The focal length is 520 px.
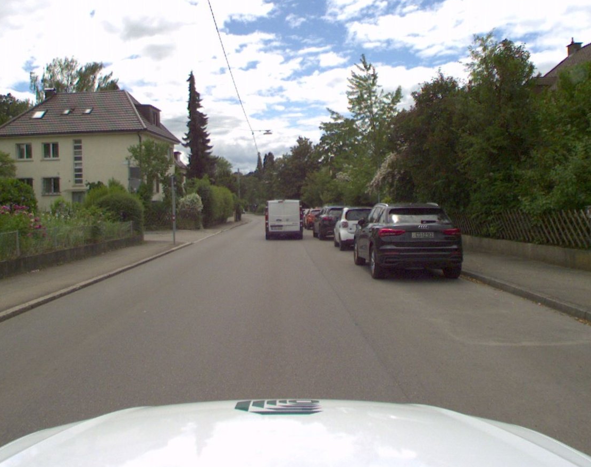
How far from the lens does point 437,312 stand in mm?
7330

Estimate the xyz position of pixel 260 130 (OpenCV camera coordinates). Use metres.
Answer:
(-2.12, -6.08, 30.25)

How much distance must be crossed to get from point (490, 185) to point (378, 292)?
696cm

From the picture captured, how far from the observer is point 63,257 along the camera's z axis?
14.1 metres

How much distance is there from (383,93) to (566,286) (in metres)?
27.3

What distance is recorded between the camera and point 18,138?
3863 centimetres

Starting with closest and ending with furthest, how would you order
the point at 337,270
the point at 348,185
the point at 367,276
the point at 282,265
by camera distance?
the point at 367,276, the point at 337,270, the point at 282,265, the point at 348,185

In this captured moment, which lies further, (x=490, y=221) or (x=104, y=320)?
(x=490, y=221)

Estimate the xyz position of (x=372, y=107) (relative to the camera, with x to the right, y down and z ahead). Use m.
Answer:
(4.76, -7.89, 32.41)

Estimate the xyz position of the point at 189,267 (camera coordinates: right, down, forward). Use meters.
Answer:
(-2.75, 0.84, 13.18)

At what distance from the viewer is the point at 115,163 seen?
3848cm

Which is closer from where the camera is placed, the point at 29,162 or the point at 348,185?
the point at 348,185

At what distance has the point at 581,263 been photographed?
10.5 m

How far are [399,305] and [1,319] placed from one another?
5.82 m

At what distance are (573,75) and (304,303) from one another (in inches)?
351

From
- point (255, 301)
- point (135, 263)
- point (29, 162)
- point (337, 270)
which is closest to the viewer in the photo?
point (255, 301)

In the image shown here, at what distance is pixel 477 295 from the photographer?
873 centimetres

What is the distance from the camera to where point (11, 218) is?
12057 millimetres

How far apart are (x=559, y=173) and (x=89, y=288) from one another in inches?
387

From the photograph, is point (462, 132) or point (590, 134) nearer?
point (590, 134)

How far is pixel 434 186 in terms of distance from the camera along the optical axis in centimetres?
1830

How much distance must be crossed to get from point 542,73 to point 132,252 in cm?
1345

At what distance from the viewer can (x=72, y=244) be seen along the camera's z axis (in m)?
15.0
